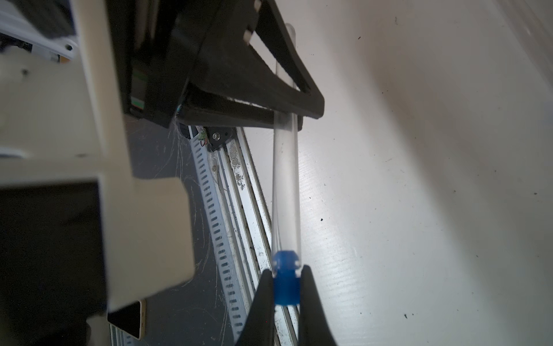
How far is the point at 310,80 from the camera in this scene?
0.453ft

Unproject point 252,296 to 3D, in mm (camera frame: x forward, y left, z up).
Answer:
(302, 44, -184)

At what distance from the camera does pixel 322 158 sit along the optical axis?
262 millimetres

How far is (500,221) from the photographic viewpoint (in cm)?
17.8

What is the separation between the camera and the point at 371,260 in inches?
8.95

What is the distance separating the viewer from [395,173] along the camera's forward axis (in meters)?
0.220

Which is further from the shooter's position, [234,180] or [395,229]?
[234,180]

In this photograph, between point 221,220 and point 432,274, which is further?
point 221,220

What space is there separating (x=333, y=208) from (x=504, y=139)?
17.3 centimetres

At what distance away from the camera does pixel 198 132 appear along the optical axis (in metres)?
0.380

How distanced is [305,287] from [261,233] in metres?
0.232

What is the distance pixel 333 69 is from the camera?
0.262 meters

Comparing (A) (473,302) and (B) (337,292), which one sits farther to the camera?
(B) (337,292)

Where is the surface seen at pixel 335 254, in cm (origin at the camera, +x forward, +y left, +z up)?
(24.7, -7.0, -10.1)

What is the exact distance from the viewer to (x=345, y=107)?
0.826 feet

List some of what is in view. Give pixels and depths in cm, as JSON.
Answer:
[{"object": "blue stopper", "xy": [287, 278], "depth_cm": 8.8}]

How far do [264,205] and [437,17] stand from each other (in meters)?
0.299

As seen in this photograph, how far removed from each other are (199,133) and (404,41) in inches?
13.72
